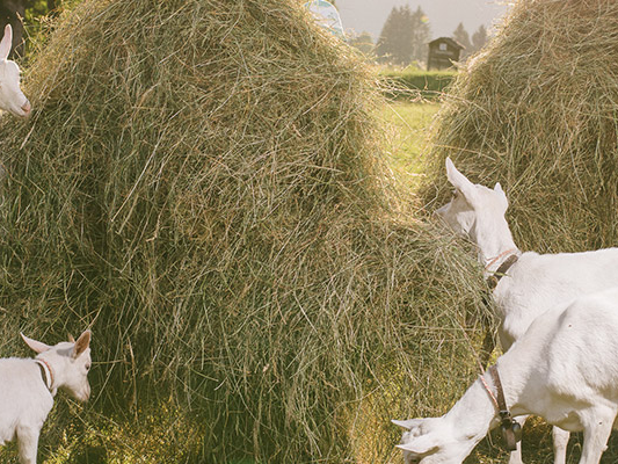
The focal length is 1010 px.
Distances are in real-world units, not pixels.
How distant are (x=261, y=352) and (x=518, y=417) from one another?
1212 millimetres

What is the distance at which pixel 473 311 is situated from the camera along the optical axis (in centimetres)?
500

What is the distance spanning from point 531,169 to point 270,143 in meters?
1.92

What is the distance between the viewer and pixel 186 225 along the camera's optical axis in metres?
4.89

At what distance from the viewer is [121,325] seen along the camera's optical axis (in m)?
5.12

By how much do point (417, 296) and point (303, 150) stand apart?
0.92m

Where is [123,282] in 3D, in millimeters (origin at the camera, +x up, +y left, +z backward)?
(-248, 910, -5060)

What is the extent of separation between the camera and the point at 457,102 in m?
6.68

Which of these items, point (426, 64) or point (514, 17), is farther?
point (426, 64)

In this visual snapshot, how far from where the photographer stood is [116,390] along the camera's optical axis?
5.28 meters

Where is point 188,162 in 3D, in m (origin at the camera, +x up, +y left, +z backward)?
(0.33, 0.58, -4.95)

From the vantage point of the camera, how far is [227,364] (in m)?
4.76

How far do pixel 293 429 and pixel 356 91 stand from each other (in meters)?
1.77

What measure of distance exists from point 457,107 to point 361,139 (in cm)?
165

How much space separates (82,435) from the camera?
17.3 ft

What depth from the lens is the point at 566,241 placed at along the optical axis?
612 centimetres

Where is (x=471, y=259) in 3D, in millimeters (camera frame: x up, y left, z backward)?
(-139, -828, -5126)

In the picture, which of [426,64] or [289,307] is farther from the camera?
[426,64]

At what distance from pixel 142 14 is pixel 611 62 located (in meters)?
2.92

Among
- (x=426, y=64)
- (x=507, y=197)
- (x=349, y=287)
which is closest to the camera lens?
(x=349, y=287)

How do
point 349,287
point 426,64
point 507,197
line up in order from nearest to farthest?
1. point 349,287
2. point 507,197
3. point 426,64

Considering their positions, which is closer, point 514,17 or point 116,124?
point 116,124

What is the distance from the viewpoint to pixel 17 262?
17.1 feet
